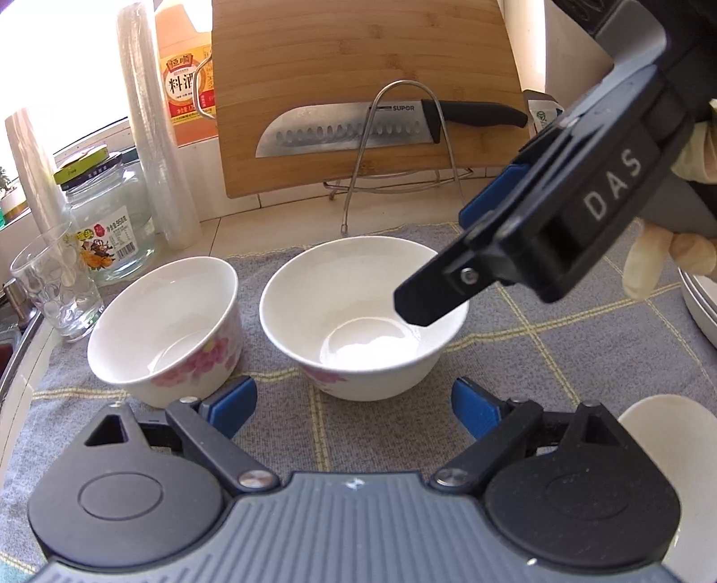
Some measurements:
the surface at (x=241, y=54) / the surface at (x=509, y=371) distance - 37.0 cm
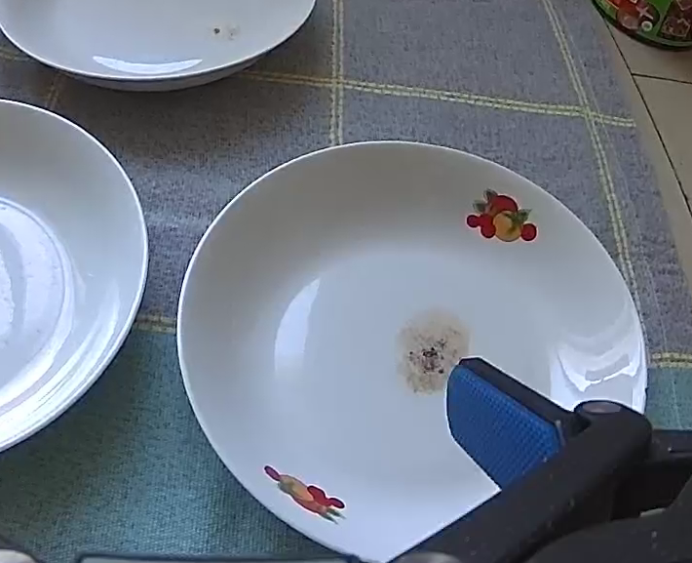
the surface at (x=65, y=109) / the surface at (x=662, y=161) distance - 33.0 cm
